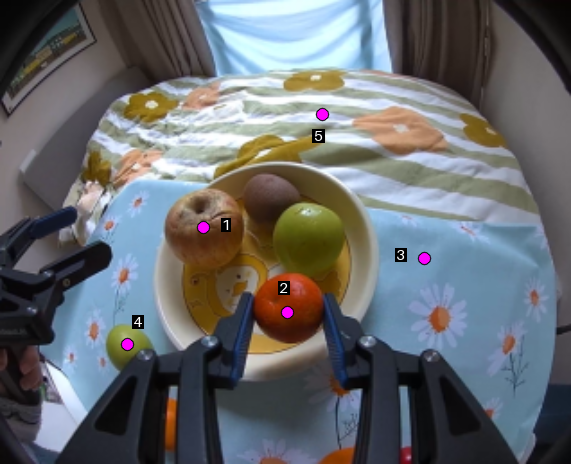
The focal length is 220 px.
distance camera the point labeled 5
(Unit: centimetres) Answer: 60.2 centimetres
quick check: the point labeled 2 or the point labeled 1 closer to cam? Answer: The point labeled 2
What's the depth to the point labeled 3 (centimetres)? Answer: 17.4 centimetres
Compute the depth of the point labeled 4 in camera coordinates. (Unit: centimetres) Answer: 14.2 centimetres
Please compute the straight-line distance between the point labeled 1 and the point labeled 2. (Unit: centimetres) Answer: 9.3 centimetres
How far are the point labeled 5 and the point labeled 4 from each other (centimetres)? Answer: 72.7 centimetres
